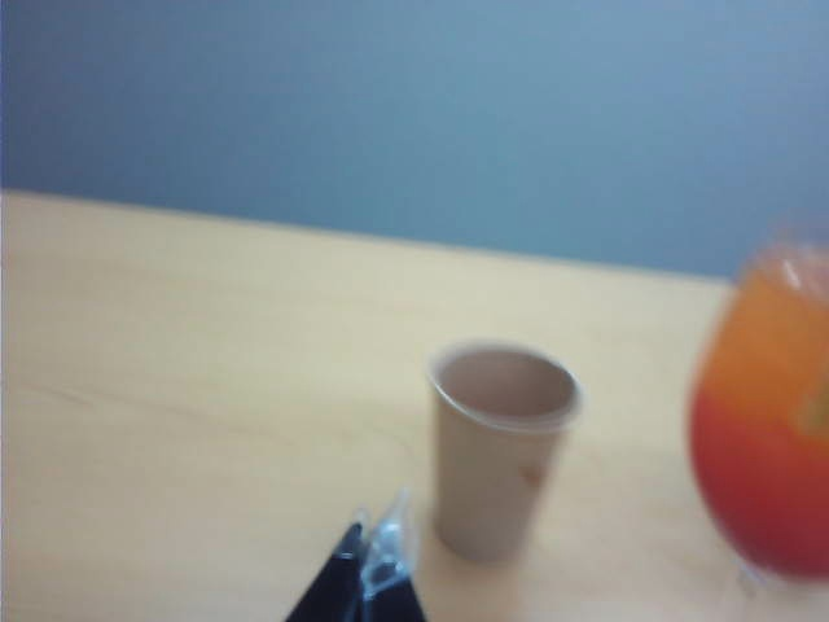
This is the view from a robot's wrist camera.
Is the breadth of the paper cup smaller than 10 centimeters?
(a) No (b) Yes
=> b
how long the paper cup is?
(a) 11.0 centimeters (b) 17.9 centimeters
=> a
